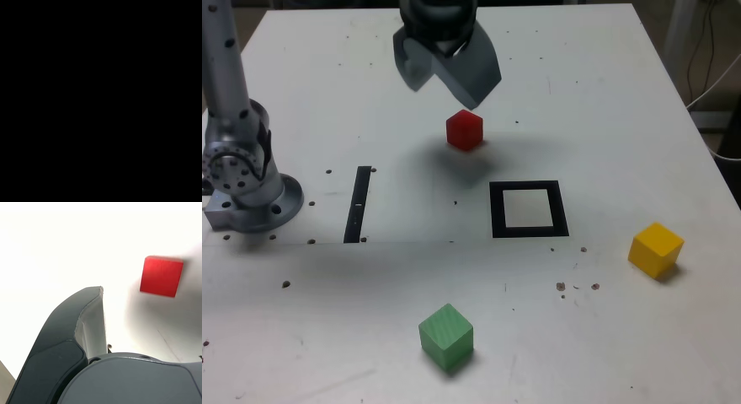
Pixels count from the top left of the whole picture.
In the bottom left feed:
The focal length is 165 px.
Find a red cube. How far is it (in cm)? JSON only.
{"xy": [162, 276], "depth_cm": 18.2}
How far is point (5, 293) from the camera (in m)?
0.328
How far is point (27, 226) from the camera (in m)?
0.260
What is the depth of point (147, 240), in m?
0.209
